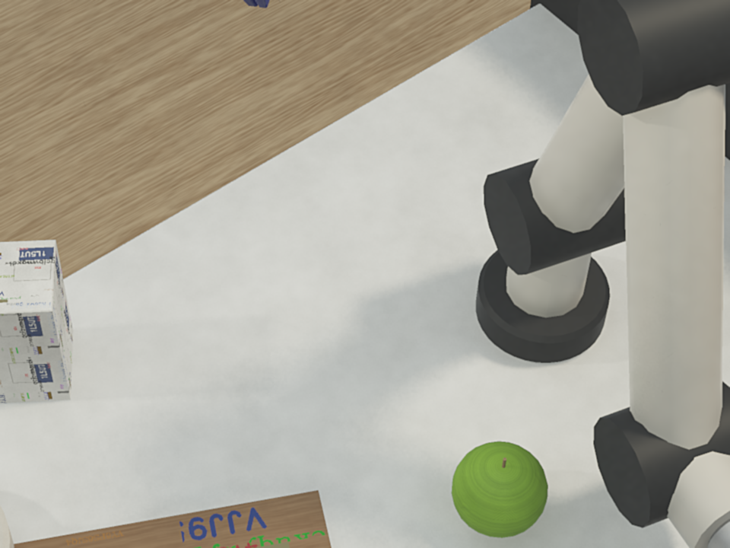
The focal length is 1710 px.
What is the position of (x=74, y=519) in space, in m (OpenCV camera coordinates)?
(-0.211, 0.179, 1.247)

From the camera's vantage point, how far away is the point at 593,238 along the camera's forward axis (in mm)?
1242

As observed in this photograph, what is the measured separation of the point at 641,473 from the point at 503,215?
229mm

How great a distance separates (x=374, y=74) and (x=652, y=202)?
5.912ft

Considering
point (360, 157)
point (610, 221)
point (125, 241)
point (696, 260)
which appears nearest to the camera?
point (696, 260)

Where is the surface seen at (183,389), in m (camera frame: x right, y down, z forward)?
(-0.139, 0.089, 1.317)

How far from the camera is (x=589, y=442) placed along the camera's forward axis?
1.297m

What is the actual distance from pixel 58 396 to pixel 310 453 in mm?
198

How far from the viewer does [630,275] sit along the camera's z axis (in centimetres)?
109.3

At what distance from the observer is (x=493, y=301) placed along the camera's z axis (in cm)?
133.1

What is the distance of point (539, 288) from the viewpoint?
4.255 ft

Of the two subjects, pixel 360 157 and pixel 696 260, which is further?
pixel 360 157

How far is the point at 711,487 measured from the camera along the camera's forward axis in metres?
1.119

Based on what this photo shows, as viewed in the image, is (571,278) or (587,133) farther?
(571,278)

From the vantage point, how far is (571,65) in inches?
60.45

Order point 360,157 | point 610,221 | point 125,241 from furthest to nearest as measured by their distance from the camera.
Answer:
1. point 125,241
2. point 360,157
3. point 610,221

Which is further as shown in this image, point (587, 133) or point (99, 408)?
point (99, 408)

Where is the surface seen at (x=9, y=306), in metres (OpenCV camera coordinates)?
(-0.253, 0.023, 1.217)

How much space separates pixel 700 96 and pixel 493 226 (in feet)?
0.998

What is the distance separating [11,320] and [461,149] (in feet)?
1.449

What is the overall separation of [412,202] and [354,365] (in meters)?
0.173

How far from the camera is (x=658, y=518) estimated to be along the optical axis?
3.769 ft

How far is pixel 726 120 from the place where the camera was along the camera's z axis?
4.747 ft
